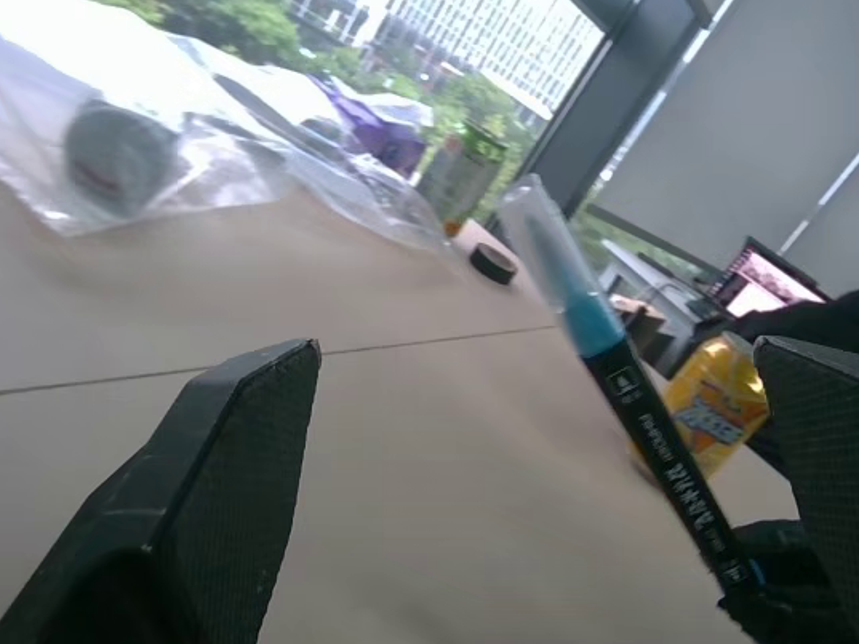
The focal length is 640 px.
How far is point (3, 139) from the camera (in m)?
0.28
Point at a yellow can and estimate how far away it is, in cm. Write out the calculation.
Pixel: (714, 398)
Endpoints: (683, 368), (751, 433)
Apparent span = sqrt((751 - 683)^2 + (433 - 368)^2) = 94 px
Physical span ≈ 6.1 cm
Depth = focal length * physical span / apparent span = 640 * 6.1 / 94 = 41.5 cm
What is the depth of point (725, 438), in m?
0.40
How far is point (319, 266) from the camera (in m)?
0.42
